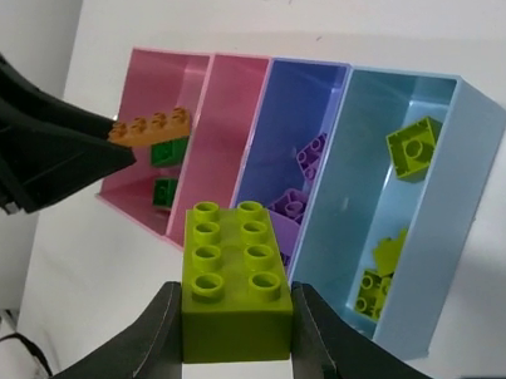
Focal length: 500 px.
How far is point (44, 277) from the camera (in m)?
0.826
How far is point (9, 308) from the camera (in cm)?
98.5
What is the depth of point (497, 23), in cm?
31.1
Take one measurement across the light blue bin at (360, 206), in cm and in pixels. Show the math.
Physical size ≈ 9.8 cm
Opposite edges: (317, 179), (468, 231)
Size in the image = sqrt((468 - 317)^2 + (231 - 179)^2) = 160 px
